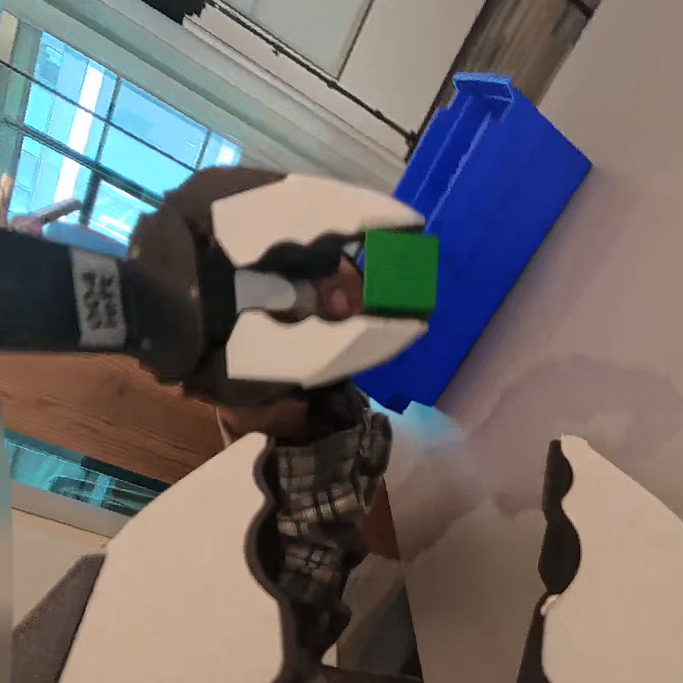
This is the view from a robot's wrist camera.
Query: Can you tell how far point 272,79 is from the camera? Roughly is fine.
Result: 486 centimeters
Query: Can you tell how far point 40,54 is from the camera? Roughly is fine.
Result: 487 centimeters
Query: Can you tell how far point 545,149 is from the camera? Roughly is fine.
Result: 53 centimeters
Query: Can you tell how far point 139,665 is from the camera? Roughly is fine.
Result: 7 centimeters
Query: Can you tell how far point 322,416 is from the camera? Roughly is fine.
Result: 38 centimeters
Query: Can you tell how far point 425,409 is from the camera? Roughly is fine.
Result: 64 centimeters
